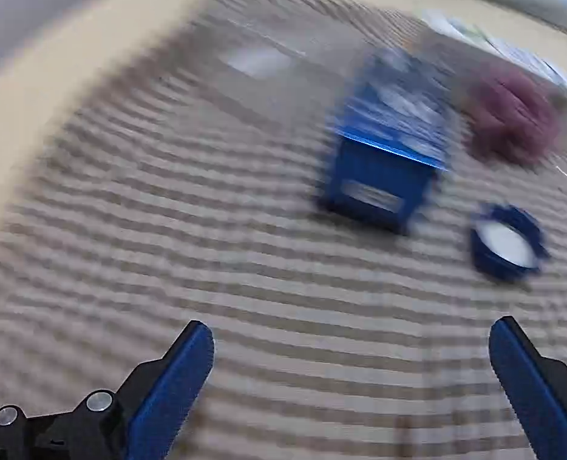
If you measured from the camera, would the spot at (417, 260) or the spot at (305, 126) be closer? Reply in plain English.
The spot at (417, 260) is closest.

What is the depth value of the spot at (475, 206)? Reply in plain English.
Around 0.226 meters.

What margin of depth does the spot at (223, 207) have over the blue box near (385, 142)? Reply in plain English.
By about 0.031 meters.

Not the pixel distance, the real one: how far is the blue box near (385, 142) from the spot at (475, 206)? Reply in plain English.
That's roughly 0.098 meters.

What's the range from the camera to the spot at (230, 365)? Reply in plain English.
Somewhere near 0.150 meters.

